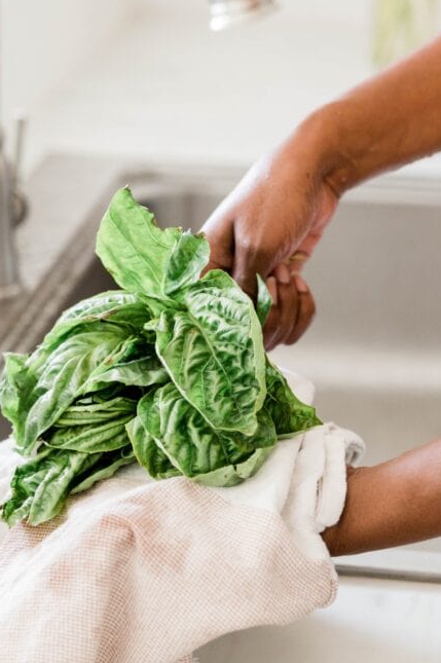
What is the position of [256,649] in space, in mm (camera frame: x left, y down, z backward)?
(-21, 184, -805)

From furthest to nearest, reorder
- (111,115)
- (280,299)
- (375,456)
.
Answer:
(111,115), (375,456), (280,299)

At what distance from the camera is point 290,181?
983 mm

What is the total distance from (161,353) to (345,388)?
771 millimetres

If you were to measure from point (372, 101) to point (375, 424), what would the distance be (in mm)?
502

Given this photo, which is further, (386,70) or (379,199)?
(379,199)

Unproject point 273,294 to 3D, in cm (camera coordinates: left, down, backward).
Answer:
(-4, -3, -101)

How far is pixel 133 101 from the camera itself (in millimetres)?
1855

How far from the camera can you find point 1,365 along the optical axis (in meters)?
1.15

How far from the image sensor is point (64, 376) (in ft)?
2.57

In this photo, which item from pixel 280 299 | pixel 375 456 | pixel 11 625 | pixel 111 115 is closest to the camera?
pixel 11 625

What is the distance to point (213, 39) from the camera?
7.15 feet

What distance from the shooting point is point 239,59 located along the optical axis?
6.78 ft

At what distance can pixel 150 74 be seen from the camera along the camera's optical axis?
1989 millimetres

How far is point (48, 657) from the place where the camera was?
696 mm

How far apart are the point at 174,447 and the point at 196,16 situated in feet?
5.42

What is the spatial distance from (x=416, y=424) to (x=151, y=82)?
743 mm

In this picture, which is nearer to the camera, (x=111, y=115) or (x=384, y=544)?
(x=384, y=544)

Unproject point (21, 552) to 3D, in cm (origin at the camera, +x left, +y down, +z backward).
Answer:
(11, 12, -76)

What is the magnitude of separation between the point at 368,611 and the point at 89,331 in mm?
240

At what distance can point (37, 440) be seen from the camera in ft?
2.59

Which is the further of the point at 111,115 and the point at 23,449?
the point at 111,115

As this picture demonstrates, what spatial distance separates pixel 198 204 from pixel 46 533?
844 millimetres
